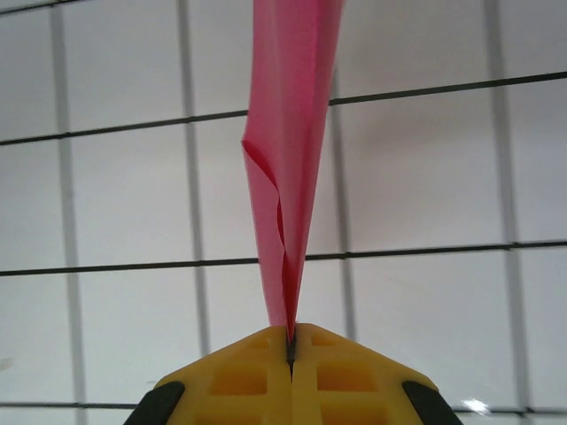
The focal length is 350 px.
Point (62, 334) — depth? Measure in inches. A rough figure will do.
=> 10 inches
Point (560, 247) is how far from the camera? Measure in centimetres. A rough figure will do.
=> 21 centimetres
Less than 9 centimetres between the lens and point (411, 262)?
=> no
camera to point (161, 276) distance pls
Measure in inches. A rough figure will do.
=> 10 inches
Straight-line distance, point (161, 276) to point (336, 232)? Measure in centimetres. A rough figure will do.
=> 13 centimetres
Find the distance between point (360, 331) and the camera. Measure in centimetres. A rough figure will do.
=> 22 centimetres
